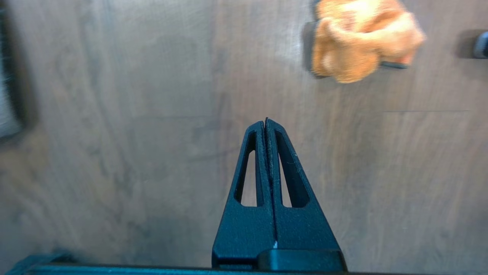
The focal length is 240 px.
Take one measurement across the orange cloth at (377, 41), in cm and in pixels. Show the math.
Actual span ≈ 13.7 cm
Edge pixels: (315, 41), (423, 41)
Apparent span = 423 - 315 = 108 px
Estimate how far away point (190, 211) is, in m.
0.420
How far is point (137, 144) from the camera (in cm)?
38.3
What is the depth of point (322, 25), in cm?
28.1
